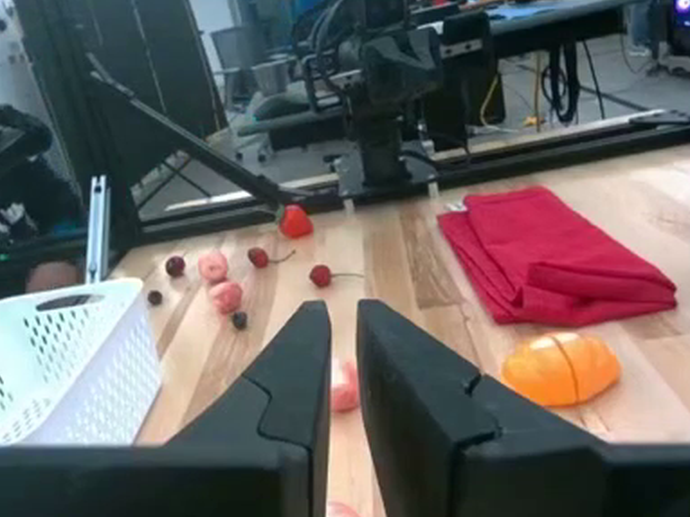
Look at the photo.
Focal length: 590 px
- the red cloth at 555,274 sideways correction: Right by 18.6 centimeters
